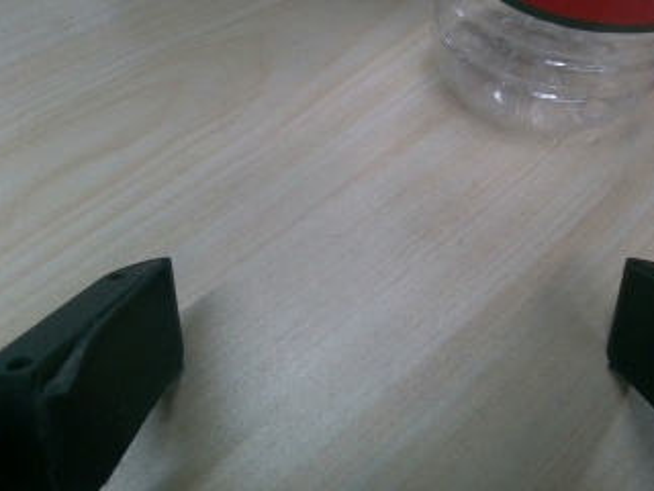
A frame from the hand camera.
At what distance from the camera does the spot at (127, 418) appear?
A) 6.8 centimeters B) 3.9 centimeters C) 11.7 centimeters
A)
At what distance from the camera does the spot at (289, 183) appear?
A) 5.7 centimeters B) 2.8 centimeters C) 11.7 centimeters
C)
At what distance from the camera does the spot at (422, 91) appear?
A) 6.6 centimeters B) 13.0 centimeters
B)
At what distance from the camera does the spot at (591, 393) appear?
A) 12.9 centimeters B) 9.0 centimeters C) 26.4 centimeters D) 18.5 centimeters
B)
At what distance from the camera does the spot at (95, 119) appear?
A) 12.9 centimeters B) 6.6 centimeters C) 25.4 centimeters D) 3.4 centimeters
A)
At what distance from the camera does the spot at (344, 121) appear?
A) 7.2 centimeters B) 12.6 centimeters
B)
